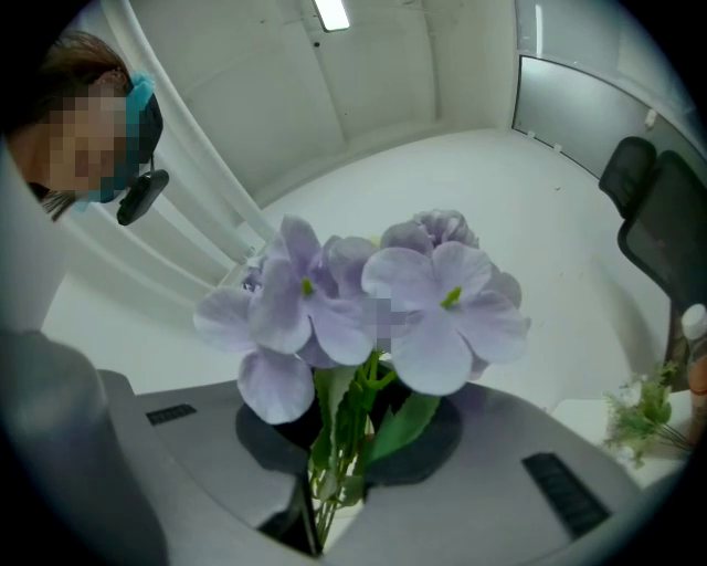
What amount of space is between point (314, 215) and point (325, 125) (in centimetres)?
124.6

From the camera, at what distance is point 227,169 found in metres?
0.55

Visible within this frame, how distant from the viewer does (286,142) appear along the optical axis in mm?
1277

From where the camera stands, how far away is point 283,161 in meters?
1.41

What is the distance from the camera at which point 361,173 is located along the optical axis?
1055 millimetres

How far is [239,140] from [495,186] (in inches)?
79.20

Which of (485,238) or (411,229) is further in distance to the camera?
(485,238)

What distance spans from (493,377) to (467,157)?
54.77 inches

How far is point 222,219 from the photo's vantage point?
28.08 inches

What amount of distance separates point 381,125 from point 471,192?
1766mm

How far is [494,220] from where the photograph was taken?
2.034 feet

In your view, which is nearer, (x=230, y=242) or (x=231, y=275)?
(x=230, y=242)

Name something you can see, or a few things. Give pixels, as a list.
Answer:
- purple blooms [377, 308]

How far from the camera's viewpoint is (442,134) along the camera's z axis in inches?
61.26

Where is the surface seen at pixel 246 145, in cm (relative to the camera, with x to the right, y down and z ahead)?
(-99.0, -122.8, 112.0)

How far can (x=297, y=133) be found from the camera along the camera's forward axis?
1.26 meters

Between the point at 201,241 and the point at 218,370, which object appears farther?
the point at 201,241

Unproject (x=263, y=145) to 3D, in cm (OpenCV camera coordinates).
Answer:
(-85.8, -125.7, 119.6)
